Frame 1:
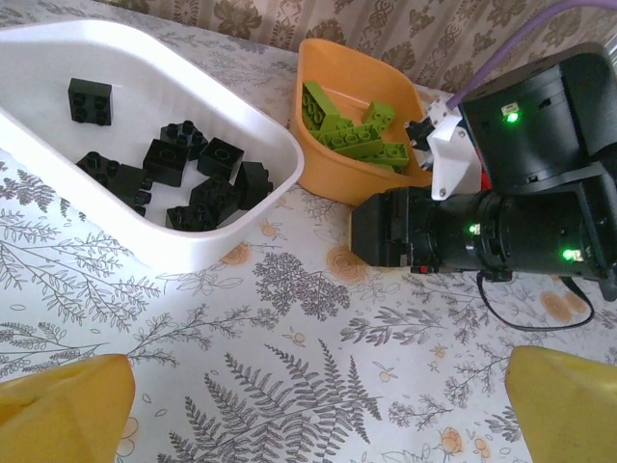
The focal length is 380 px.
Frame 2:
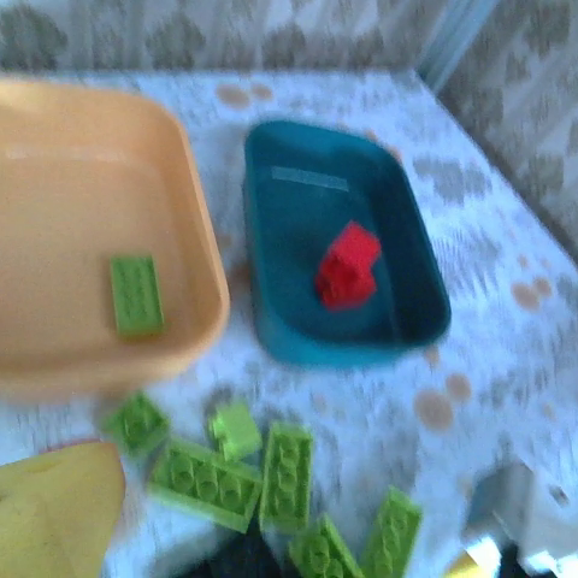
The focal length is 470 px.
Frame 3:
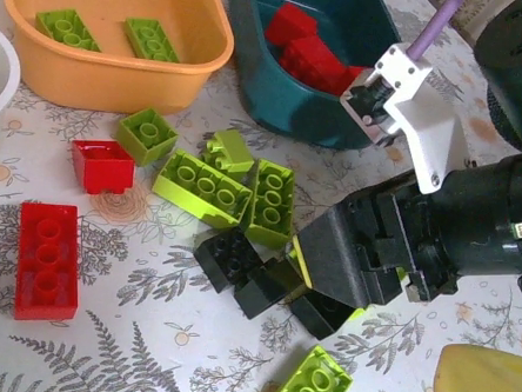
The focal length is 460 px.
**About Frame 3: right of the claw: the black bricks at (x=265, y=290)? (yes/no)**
Yes

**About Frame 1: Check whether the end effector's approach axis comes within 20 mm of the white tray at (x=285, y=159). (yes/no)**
No

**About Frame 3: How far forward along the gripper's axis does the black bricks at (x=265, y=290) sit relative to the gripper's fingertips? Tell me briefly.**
About 161 mm along the axis.

